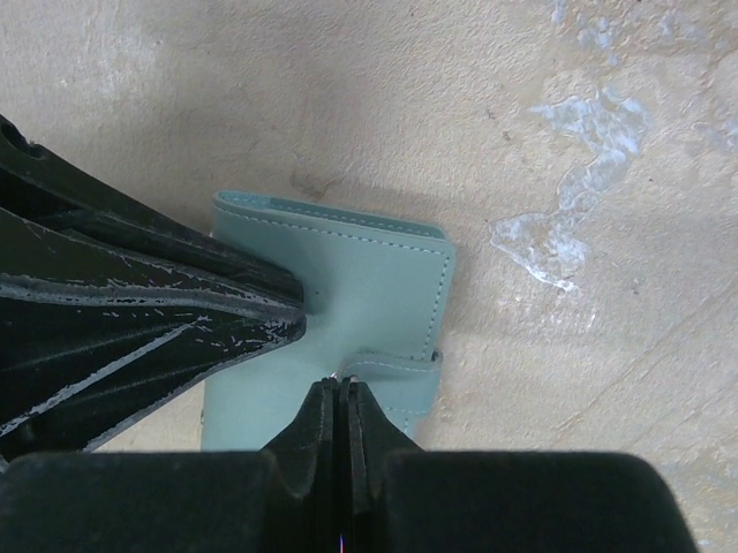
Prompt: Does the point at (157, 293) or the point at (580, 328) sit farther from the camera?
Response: the point at (580, 328)

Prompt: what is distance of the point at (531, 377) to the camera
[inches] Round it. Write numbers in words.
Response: seven inches

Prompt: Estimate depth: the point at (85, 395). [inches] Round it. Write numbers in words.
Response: five inches

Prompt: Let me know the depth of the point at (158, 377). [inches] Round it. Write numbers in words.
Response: five inches

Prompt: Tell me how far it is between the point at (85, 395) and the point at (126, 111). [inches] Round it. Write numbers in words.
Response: four inches

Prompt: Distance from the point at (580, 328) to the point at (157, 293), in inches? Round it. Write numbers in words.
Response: five inches

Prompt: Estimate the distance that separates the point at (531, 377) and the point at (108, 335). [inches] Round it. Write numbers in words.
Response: five inches

